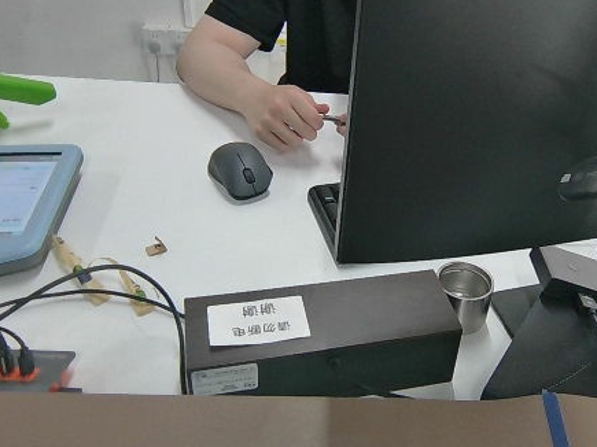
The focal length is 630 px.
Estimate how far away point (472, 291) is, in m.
0.64
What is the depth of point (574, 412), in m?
0.43
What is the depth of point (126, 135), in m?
0.88
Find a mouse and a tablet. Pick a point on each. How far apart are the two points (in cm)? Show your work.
Mouse: pixel (240, 169), depth ≈ 78.3 cm
Tablet: pixel (11, 189), depth ≈ 70.3 cm
Gap across the image ≈ 23.7 cm
Depth gap = 78.3 − 70.3 = 8.0 cm
Distance = √(gap across the image² + depth gap²) = √(23.7² + 8.0²) = 25.0 cm
